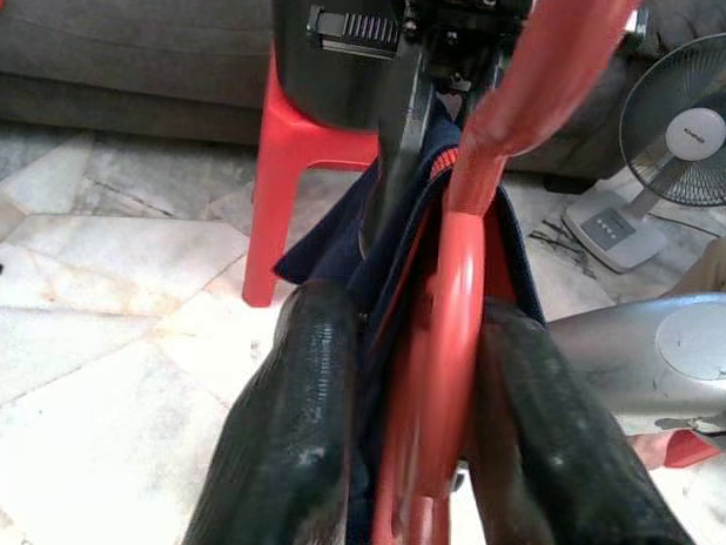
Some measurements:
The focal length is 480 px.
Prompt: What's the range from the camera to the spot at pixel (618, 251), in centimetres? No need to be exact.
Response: 110 centimetres

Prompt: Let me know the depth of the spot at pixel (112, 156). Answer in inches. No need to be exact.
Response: 45 inches

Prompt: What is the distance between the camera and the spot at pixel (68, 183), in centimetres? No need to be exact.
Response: 108 centimetres

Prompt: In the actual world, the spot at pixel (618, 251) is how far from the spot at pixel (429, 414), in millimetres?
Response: 1179 millimetres

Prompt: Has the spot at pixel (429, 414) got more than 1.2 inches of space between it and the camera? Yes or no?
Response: Yes

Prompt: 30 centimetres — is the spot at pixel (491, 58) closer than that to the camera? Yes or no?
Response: Yes

